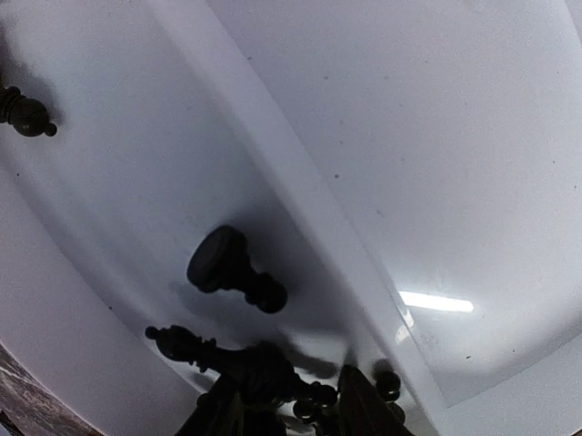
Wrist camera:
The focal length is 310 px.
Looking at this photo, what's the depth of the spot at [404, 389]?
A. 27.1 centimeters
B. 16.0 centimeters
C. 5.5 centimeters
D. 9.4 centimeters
D

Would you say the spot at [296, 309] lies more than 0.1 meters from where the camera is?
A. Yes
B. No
B

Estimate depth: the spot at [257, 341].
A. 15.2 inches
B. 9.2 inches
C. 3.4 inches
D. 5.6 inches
C

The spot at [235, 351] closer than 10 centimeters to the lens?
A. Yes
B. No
A

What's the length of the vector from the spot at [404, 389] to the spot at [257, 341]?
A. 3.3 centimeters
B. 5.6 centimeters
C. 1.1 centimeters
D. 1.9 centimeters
B

